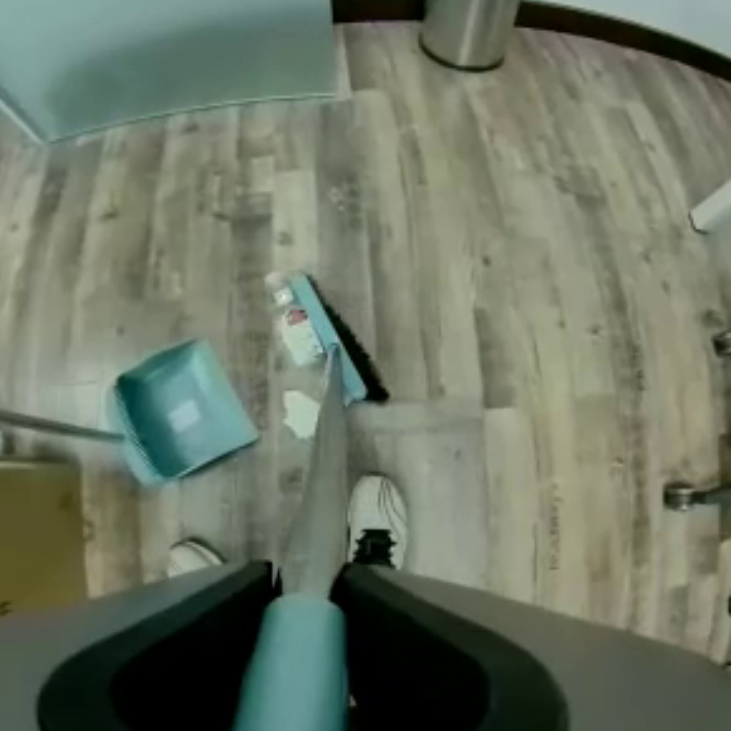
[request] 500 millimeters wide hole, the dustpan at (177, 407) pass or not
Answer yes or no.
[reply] yes
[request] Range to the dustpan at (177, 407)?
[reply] approx. 28.1 inches
